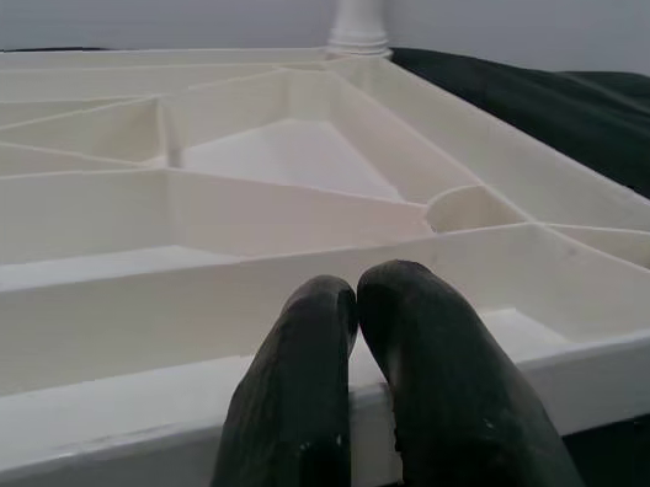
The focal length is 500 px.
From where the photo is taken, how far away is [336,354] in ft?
0.225

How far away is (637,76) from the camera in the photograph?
45.4 centimetres

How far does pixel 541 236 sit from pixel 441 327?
110 mm

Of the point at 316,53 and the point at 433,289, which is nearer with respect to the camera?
the point at 433,289

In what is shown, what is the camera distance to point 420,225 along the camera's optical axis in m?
0.171

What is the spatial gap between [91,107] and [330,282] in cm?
21.6

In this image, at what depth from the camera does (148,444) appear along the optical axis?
0.080 metres

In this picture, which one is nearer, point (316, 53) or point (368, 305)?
point (368, 305)

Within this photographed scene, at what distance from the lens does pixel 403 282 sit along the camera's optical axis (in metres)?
0.084

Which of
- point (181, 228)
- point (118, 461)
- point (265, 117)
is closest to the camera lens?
point (118, 461)

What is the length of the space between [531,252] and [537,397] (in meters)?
0.108

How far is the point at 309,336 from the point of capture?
2.79 inches

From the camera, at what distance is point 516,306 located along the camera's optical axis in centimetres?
16.4

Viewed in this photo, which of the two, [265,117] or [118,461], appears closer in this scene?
[118,461]

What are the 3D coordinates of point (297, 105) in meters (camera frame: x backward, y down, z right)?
(-0.353, -0.099, -0.020)

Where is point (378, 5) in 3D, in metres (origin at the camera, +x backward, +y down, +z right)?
(-0.424, -0.204, 0.046)

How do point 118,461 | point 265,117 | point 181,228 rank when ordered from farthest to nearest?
point 265,117 → point 181,228 → point 118,461

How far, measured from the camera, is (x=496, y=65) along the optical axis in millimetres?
462

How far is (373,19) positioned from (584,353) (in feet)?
1.262

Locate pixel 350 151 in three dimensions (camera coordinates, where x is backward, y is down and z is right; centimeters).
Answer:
(-30.0, -5.5, 1.5)

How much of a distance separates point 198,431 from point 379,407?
0.031 meters

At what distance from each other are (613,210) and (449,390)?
13.8 cm

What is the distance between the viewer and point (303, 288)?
91 millimetres
